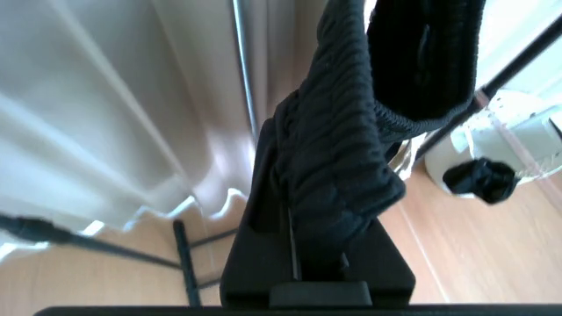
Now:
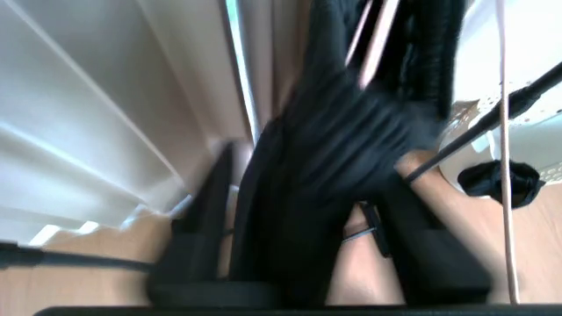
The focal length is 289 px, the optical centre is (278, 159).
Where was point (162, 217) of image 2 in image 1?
[164, 219]
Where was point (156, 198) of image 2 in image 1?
[160, 199]
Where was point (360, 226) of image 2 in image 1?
hidden
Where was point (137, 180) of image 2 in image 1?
[142, 179]
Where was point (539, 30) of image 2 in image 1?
[505, 40]
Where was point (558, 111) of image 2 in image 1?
[531, 115]
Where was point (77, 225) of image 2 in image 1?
[81, 226]
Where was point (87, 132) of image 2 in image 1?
[102, 130]
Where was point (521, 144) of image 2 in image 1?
[500, 146]
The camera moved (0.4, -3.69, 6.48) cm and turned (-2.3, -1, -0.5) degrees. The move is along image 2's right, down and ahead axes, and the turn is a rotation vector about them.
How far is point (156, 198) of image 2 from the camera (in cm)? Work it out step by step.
Same point in image 1: (160, 199)
Lens distortion: small
With the camera's turn undone = (160, 199) rotated by (2.3, 1, 0.5) degrees = (166, 186)
Disparity in y = 186 - 198 = -12 px
Pixels from centre = 186 - 159 = 27 px
Depth = (focal length × move down - pixels from centre × move ahead) / disparity = (289 × (-3.69) - 27 × 6.48) / (-12) = (-1066.41 - 174.96) / (-12) = -1241.37 / (-12) = 103.4 cm
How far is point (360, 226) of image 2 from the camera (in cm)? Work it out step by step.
Same point in image 1: hidden, so can't triangulate
Depth by eye ≈ 116.9 cm
